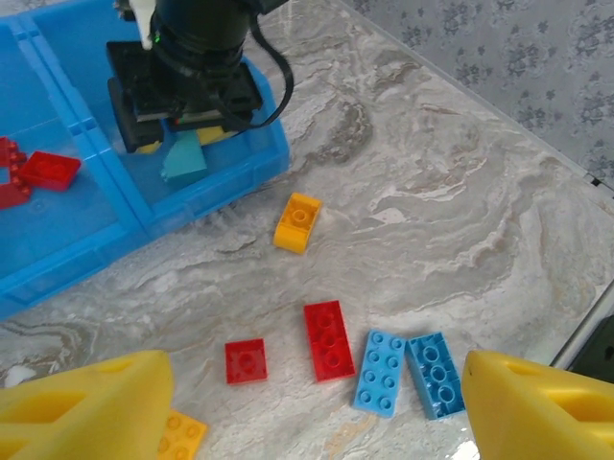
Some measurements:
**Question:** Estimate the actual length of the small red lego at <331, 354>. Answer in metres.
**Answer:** 0.062 metres, roughly.

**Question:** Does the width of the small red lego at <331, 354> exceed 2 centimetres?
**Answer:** Yep

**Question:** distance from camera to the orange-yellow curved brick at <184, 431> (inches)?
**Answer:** Depth: 10.7 inches.

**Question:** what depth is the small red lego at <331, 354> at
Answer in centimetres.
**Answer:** The small red lego at <331, 354> sits about 30.8 centimetres away.

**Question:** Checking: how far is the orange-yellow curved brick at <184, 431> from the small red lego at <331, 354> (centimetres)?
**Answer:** I get 12.3 centimetres.

